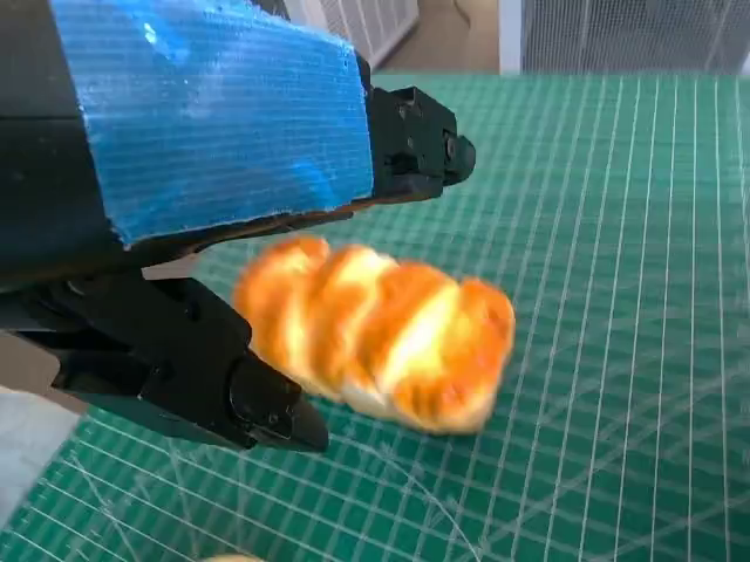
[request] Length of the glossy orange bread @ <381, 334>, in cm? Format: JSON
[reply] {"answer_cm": 10.6}
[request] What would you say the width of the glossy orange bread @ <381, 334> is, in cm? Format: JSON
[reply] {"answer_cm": 5.7}
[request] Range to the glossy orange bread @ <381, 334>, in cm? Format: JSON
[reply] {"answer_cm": 15.5}
